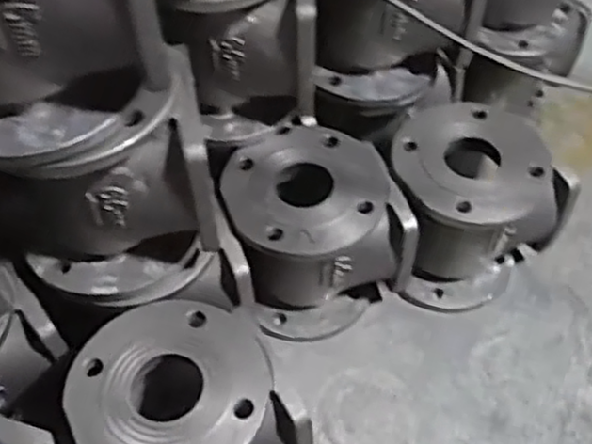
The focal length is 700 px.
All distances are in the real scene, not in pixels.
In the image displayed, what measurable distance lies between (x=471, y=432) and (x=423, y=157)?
328 mm

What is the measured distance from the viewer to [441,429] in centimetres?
81.8

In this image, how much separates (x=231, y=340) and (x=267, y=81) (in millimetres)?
287

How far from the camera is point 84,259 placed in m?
0.686

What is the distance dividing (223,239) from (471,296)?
35.6 cm

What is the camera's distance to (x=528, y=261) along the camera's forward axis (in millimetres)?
956

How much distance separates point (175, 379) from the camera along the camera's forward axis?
0.707m

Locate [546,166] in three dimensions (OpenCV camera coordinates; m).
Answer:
(0.281, -0.062, 0.781)

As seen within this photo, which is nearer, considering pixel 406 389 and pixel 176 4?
pixel 176 4

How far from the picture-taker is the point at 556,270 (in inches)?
37.18

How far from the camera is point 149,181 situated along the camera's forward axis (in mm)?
587

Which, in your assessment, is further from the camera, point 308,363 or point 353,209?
point 308,363

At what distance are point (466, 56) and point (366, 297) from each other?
0.326 meters

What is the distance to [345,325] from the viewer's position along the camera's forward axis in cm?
89.6

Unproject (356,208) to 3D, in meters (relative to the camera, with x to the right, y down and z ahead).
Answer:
(0.065, -0.014, 0.751)

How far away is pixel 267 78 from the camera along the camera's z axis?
76.9cm

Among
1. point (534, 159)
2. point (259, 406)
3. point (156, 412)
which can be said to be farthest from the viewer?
point (534, 159)

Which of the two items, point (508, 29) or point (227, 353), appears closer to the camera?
point (227, 353)

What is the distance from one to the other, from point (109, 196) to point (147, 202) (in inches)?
1.26

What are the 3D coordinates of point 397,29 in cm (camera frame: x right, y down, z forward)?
(11.3, -21.3, 77.9)

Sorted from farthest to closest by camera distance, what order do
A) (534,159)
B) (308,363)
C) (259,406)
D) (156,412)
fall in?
1. (308,363)
2. (534,159)
3. (156,412)
4. (259,406)

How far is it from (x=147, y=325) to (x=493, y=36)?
1.832 ft

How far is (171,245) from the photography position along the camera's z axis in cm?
69.2
